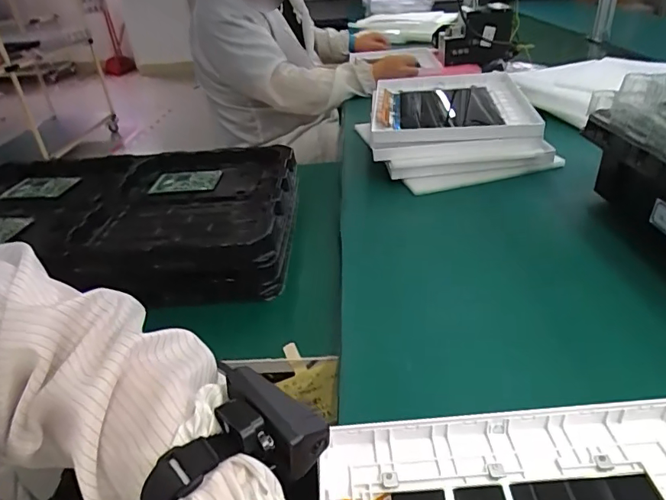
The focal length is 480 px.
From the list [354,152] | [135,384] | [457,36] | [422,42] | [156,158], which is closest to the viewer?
[135,384]

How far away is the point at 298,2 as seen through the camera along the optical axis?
165.0 cm

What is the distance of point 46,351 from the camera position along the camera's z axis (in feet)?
0.90

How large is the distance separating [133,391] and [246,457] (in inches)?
3.20

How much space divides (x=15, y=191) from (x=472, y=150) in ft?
2.31

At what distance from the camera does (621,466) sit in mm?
310

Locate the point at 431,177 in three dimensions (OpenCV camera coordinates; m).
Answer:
(0.159, -0.117, 0.774)

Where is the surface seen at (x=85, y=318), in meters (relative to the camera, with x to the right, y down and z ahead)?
(-0.161, 0.045, 0.312)

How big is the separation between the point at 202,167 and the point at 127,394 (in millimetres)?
545

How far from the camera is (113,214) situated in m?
0.64

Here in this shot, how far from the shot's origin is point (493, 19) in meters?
1.40

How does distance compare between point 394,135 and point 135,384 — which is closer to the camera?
point 135,384

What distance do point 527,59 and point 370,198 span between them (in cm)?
95.5

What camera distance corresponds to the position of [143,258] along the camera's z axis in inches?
20.44

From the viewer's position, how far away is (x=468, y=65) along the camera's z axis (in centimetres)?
160.8

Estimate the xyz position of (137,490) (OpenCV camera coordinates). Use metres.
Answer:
(-0.101, 0.125, 0.248)

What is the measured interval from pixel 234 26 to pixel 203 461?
1.26 metres

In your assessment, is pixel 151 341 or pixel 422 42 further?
pixel 422 42

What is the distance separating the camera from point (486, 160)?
75.4 cm

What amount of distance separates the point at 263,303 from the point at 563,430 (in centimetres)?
32.8

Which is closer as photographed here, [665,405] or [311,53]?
[665,405]

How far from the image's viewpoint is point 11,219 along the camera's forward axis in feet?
2.18

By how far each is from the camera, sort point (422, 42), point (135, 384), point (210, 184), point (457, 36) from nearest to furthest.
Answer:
point (135, 384)
point (210, 184)
point (457, 36)
point (422, 42)
